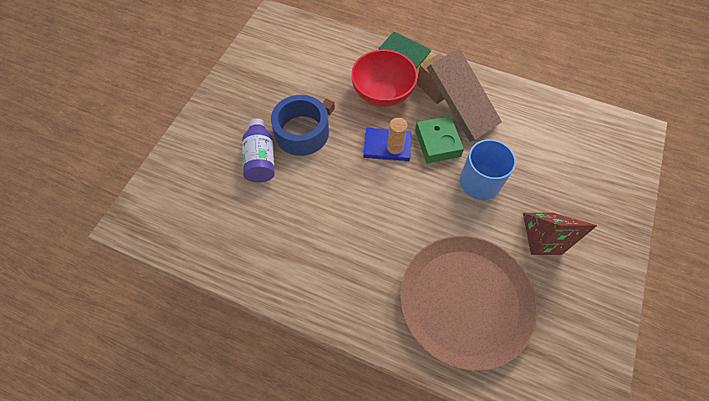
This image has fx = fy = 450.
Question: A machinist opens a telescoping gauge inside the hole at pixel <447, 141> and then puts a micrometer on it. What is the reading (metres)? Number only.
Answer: 0.026

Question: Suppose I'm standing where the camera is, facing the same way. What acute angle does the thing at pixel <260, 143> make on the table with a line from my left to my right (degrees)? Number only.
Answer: 82

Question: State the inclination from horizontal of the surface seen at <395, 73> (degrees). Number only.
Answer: 43

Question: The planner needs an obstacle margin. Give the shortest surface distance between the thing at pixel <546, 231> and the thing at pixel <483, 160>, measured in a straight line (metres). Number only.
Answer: 0.052

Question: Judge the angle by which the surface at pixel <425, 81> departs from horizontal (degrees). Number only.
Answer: 90

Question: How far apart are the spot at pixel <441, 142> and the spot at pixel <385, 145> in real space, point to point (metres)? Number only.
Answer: 0.100

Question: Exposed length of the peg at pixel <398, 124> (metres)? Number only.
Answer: 0.068

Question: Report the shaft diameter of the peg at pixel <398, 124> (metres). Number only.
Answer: 0.030

